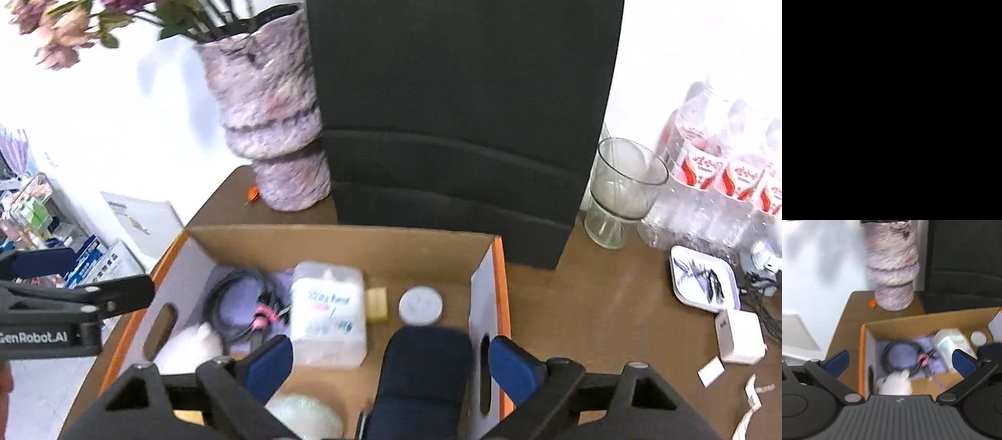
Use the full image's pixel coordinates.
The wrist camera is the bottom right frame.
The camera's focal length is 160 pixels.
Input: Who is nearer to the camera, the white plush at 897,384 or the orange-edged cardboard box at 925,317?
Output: white plush
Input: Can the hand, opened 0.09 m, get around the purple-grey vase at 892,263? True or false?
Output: false
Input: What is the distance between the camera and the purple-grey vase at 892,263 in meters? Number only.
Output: 0.327
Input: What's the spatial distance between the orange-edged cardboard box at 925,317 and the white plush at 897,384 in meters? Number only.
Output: 0.148
